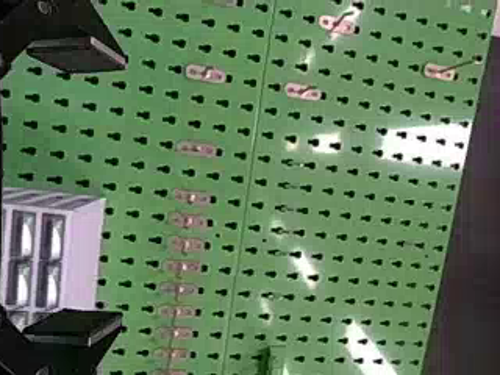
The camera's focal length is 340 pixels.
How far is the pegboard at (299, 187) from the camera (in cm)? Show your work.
Actual size: about 90.6 cm
Edges: (38, 187), (458, 187)
Size in the image = 458 - 38 = 420 px
Distance = focal length * actual size / size in the image = 340 * 90.6 / 420 = 73.3 cm
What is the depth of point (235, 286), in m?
0.737
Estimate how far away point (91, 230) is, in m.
0.620
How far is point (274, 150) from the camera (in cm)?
71.4
